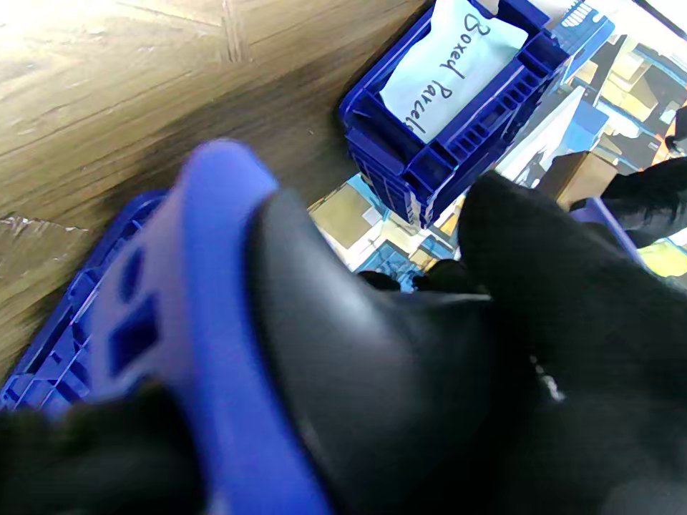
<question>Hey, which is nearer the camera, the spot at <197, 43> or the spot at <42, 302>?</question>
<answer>The spot at <197, 43></answer>
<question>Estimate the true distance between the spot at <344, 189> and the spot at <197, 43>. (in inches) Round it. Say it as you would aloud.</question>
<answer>Nineteen inches</answer>
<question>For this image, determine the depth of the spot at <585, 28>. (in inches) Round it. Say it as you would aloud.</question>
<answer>Thirty-eight inches</answer>
